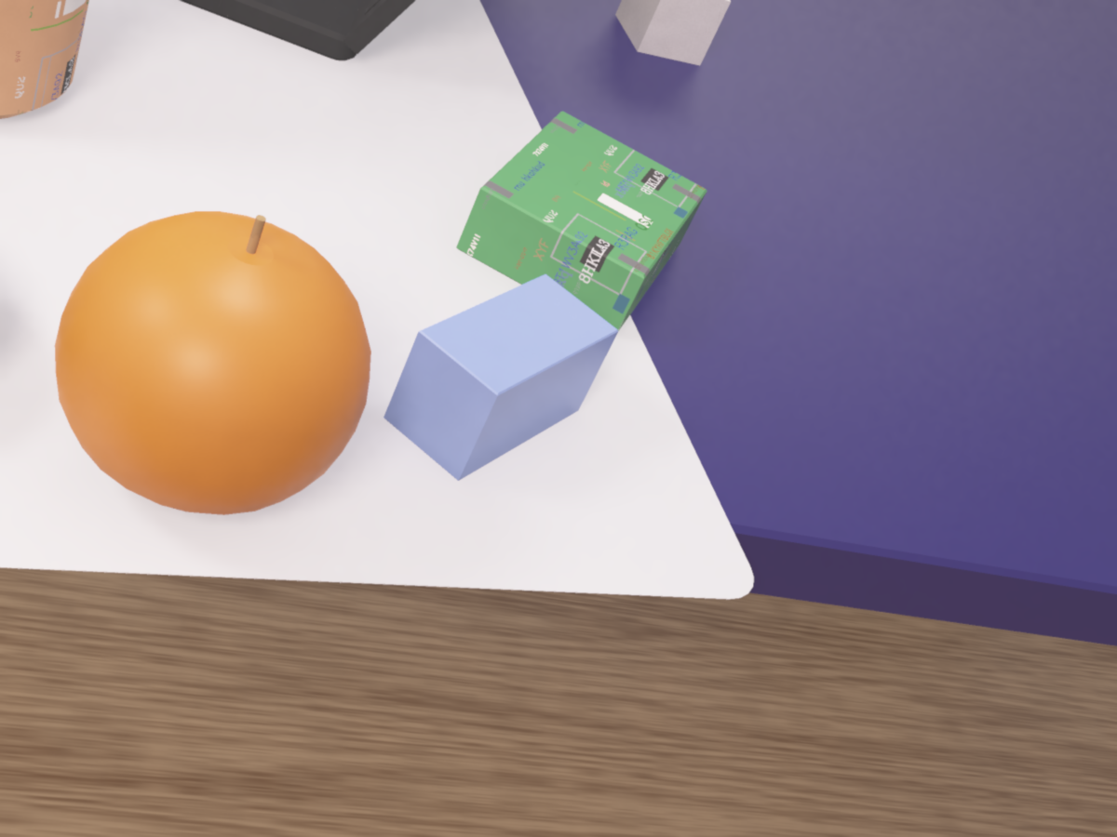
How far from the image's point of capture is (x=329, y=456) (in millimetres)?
394

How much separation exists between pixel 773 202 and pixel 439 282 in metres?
0.21

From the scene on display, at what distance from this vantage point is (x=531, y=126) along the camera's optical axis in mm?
651

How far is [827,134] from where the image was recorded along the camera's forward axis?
76.4 cm

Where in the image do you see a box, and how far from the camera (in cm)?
(582, 217), 55.0 cm

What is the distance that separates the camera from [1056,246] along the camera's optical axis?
76.5 centimetres

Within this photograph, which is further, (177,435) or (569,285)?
(569,285)

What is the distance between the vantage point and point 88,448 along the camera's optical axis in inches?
15.02

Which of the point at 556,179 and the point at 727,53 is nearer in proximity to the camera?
the point at 556,179

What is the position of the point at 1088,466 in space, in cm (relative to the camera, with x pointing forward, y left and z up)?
(61.0, -21.1, -1.9)

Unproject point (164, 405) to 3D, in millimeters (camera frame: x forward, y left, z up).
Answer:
(363, 94, 3)

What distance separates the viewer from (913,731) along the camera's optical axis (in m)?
1.53

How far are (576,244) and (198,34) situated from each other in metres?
0.19

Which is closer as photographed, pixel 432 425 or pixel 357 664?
pixel 432 425

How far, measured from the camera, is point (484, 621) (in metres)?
1.43

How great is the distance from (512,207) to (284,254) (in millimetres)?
167

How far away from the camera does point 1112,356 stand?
2.278 feet

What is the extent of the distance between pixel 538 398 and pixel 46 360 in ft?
0.47
